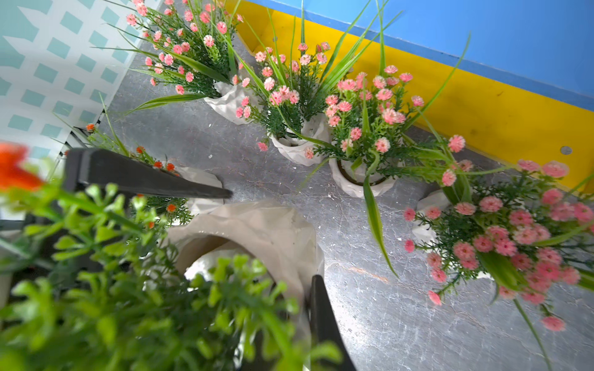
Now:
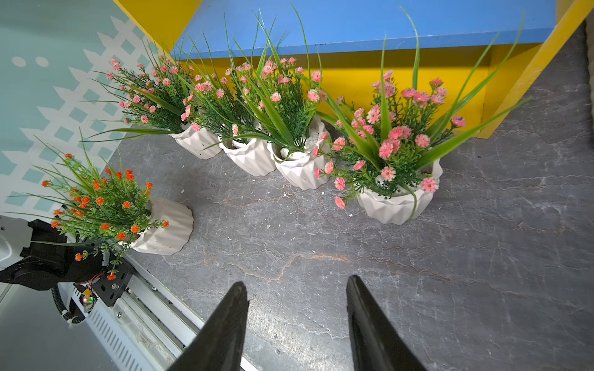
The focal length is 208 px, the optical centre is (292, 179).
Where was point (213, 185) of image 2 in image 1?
[247, 160]
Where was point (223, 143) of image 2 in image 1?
[272, 133]
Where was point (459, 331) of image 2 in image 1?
[478, 370]
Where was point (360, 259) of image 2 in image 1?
[400, 284]
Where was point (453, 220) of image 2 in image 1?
hidden
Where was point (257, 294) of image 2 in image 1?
hidden
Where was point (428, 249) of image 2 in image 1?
[471, 296]
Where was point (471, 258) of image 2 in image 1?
[513, 316]
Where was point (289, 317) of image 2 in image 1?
hidden
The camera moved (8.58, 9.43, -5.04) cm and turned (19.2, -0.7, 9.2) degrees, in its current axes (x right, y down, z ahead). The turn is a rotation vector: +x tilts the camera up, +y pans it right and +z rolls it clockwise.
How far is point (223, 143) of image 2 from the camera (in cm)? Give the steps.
Match in image 1: (272, 133)
Lens distortion: small
Without the rotation = (272, 133) rotated by (-19.2, 0.7, -9.2) degrees = (273, 207)
Disparity in y = 207 - 143 = 64 px
Pixels from centre = 207 - 179 = 28 px
Depth = (focal length * move down - pixels from centre * move ahead) / disparity = (208 * 9.43 - 28 * (-5.04)) / 64 = (1961.44 - (-141.12)) / 64 = 2102.56 / 64 = 32.9 cm
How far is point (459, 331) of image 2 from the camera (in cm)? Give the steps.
Match in image 1: (478, 370)
Lens distortion: small, but non-square pixels can throw off triangulation
Depth by eye ≈ 21.7 cm
